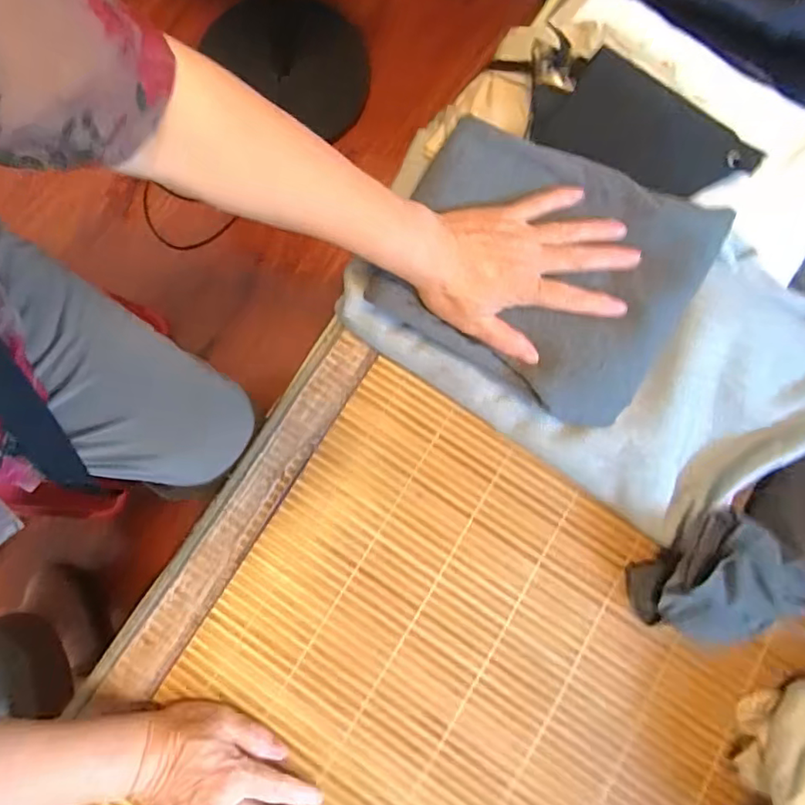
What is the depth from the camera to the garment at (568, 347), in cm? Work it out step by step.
Edge pixels: (414, 190), (675, 334)
Physical span across the view ≈ 23.3 cm
Span in pixels = √((675 - 414)² + (334 - 190)²) = 298 px
Focal length ≈ 560 px
Depth = focal length × physical span / span in pixels = 560 × 23.3 / 298 = 43.8 cm
